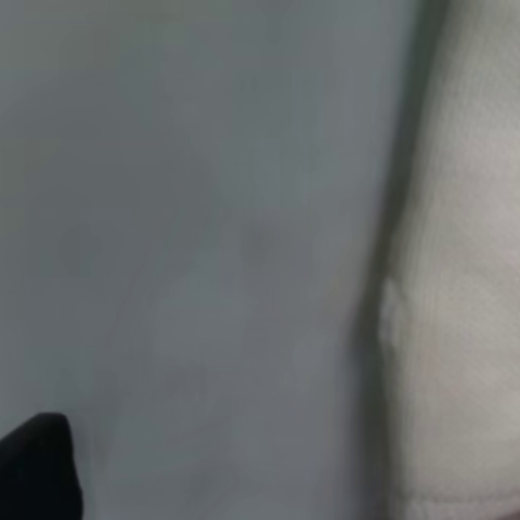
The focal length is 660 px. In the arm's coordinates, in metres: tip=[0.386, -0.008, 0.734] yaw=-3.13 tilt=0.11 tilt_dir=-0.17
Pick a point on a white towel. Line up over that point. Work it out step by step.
White towel: at (517, 324)
Spot straight below the gripper: (318, 426)
Offset right in the picture ≈ 0.031 m
Offset up in the picture ≈ 0.025 m
Picture right, in the arm's axes = (cos(yaw), sin(yaw)) = (cos(-3.13), sin(-3.13)) = (-1.000, -0.012)
Picture up, in the arm's axes = (-sin(yaw), cos(yaw)) = (0.012, -1.000)
Move = offset right · picture right + offset up · picture up = 0.031 · (-1.000, -0.012) + 0.025 · (0.012, -1.000) = (-0.031, -0.025) m
Target = tip + move = (0.386, -0.008) + (-0.031, -0.025) = (0.355, -0.033) m
Distance to move = √((-0.031)² + (-0.025)²) = 0.040 m
Lined up already (within 0.02 m)? 0.040 ≥ 0.02, so no
